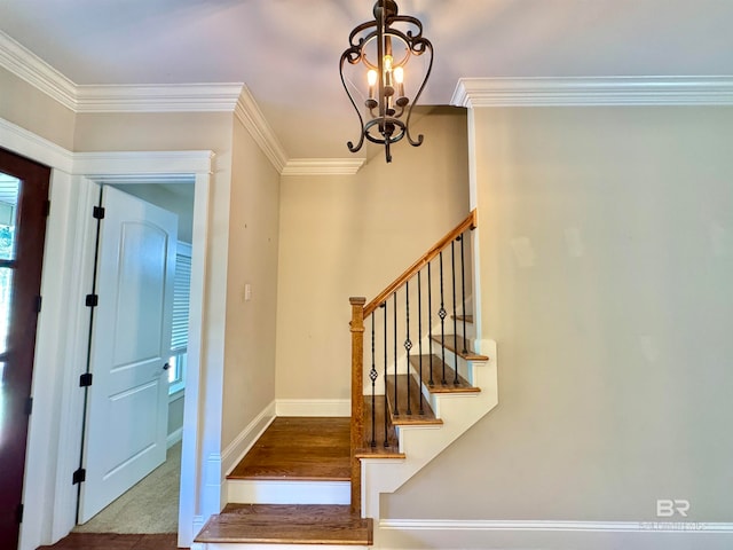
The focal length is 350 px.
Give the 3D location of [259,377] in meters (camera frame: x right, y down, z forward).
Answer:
(-0.89, 0.85, 2.87)

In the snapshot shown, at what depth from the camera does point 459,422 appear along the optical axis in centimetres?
211

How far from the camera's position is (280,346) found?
3.36m

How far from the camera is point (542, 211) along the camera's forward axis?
2256mm

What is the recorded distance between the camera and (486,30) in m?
1.80

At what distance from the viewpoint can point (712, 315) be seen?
215 cm

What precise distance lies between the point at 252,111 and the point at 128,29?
31.9 inches

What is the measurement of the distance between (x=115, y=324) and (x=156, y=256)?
0.65m

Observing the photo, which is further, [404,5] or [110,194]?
[110,194]

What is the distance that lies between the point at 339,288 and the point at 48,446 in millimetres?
2286

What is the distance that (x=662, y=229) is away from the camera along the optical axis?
220 centimetres

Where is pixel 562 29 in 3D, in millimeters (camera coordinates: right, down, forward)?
(1024, -1280, 1799)

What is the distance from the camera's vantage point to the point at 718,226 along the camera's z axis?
7.19ft

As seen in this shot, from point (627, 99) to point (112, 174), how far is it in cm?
339

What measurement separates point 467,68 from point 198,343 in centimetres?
236

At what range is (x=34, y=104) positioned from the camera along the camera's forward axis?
2.03 meters

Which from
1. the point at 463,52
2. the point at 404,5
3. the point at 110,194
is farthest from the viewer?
the point at 110,194

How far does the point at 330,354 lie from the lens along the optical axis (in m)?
3.35

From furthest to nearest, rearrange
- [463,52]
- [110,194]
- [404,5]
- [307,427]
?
[307,427], [110,194], [463,52], [404,5]

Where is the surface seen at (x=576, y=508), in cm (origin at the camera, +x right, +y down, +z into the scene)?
(127, 141, 209)

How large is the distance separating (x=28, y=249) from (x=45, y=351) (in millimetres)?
616

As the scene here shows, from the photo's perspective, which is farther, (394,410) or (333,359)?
(333,359)
